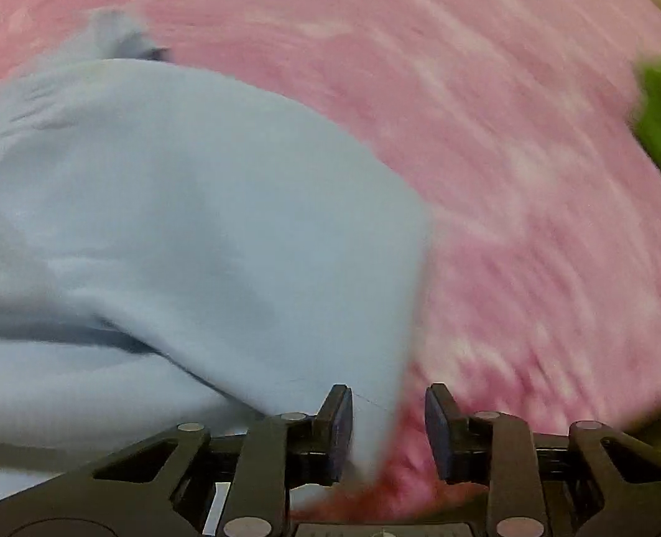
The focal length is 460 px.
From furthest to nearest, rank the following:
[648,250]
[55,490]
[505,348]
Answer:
1. [648,250]
2. [505,348]
3. [55,490]

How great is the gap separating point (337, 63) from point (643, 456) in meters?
0.41

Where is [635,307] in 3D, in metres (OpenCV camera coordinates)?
(0.263, 0.032, 0.340)

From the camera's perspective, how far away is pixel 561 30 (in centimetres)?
53.0

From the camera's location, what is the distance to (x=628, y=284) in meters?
0.35

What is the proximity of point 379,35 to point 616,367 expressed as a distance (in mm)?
388

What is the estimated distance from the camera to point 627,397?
0.30 meters

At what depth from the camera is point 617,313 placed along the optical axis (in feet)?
1.09

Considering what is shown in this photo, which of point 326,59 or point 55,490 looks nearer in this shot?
point 55,490

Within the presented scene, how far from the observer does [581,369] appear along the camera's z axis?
1.005 feet

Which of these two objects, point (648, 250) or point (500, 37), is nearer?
point (648, 250)

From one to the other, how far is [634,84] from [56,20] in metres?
0.72

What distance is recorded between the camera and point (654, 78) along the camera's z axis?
435mm

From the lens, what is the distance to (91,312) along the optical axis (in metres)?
0.19

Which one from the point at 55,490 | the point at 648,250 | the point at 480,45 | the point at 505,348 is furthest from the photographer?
the point at 480,45

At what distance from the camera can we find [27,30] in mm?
368

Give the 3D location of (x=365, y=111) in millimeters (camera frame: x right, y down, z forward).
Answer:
(27, -134, 381)

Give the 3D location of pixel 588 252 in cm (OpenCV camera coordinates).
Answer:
(22.0, -1.5, 35.5)

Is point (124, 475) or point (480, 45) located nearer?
point (124, 475)

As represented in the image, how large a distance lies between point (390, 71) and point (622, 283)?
28.8 cm

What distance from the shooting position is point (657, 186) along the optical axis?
418 mm

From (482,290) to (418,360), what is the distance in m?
0.07

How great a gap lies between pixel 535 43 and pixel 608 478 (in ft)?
1.90
